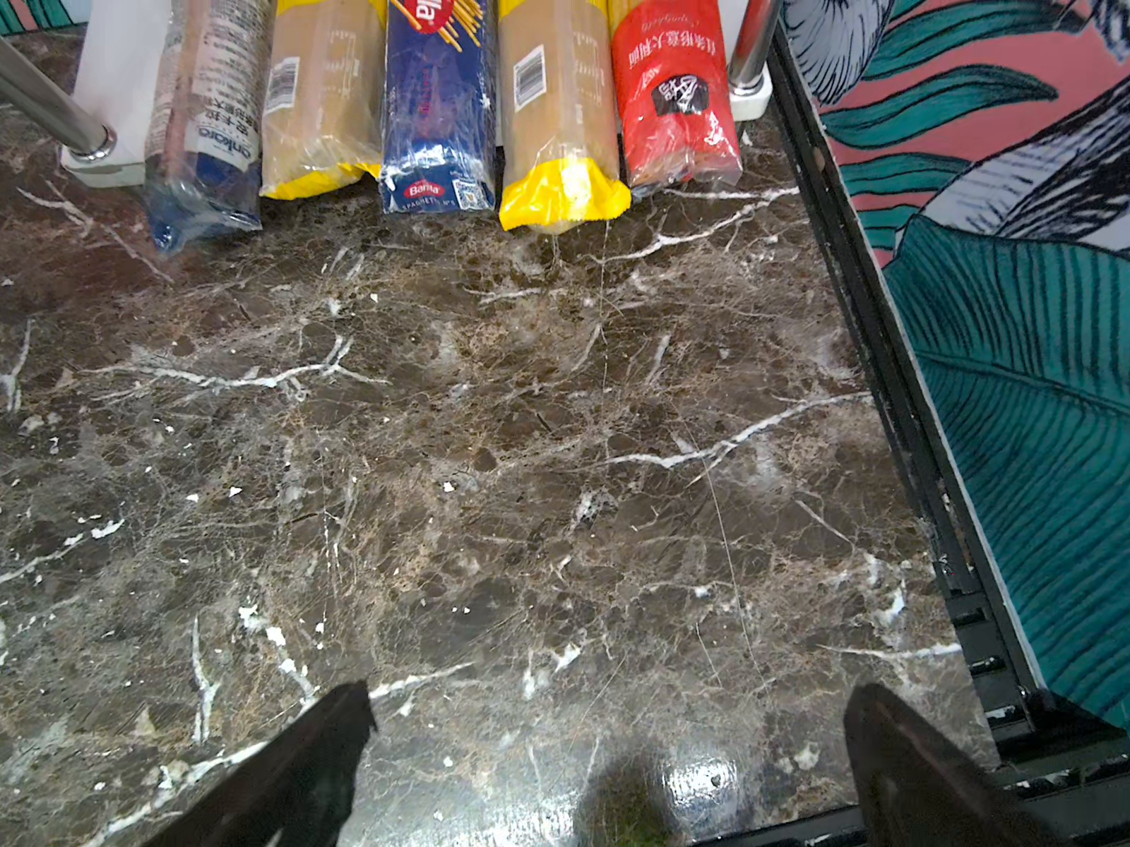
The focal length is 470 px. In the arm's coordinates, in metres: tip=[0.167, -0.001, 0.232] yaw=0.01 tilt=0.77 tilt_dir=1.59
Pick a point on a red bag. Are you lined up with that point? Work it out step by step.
Red bag: pixel (669, 33)
Going straight down, the gripper lands at: (605, 629)
Gap right in the picture ≈ 0.044 m
Gap up in the picture ≈ 0.343 m
Picture right, in the arm's axes = (cos(yaw), sin(yaw)) = (cos(0.01), sin(0.01)) = (1.000, 0.010)
Picture up, in the arm's axes = (-sin(yaw), cos(yaw)) = (-0.010, 1.000)
Move = gap right · picture right + gap up · picture up = 0.044 · (1.000, 0.010) + 0.343 · (-0.010, 1.000) = (0.041, 0.343) m
New position = tip + move = (0.167, -0.001) + (0.041, 0.343) = (0.208, 0.342) m
Distance to move = √(0.041² + 0.343²) = 0.345 m
Lined up (within 0.02 m)? 0.345 ≥ 0.02, so no
